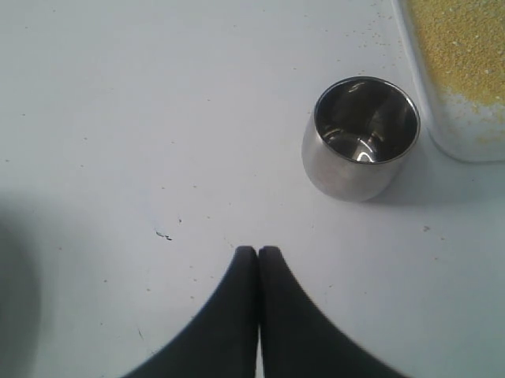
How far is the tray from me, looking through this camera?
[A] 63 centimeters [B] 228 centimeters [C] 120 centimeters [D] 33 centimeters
[D]
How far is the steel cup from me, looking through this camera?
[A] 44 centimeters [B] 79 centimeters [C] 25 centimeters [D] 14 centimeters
[C]
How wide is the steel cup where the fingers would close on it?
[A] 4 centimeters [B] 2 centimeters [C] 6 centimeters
[C]
